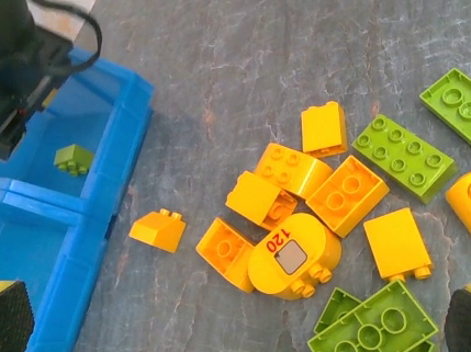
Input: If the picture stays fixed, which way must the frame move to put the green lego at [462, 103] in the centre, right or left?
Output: right
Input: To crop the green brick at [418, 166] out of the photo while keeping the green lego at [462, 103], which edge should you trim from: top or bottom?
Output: bottom
